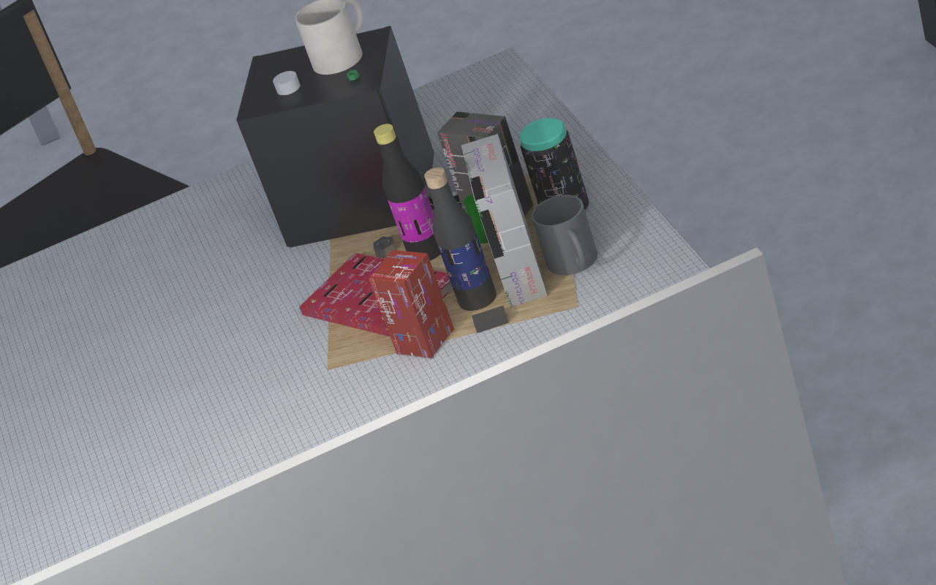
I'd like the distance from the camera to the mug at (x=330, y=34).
345 cm.
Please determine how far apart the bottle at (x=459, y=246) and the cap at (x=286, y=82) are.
44 cm.
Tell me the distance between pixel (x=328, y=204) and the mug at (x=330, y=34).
28 cm.
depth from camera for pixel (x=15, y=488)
327 cm.
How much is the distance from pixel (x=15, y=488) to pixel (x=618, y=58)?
262 cm.
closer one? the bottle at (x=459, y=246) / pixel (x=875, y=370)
The bottle at (x=459, y=246).
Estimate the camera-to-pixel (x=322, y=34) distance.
345 cm.
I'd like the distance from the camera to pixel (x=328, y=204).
354 cm.
